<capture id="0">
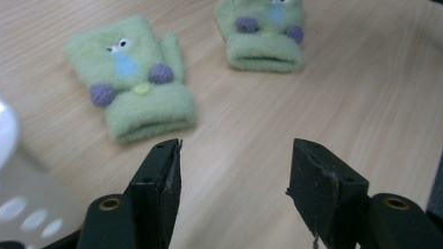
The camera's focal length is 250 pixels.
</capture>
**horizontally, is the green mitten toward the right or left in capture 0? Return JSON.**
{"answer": "left"}

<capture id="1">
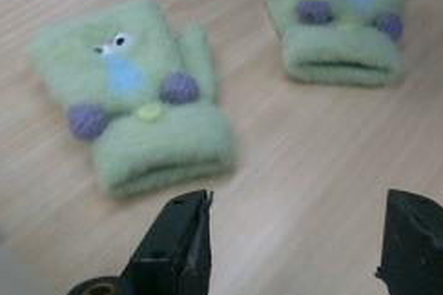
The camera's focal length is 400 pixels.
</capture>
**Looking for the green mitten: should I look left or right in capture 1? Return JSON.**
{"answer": "left"}

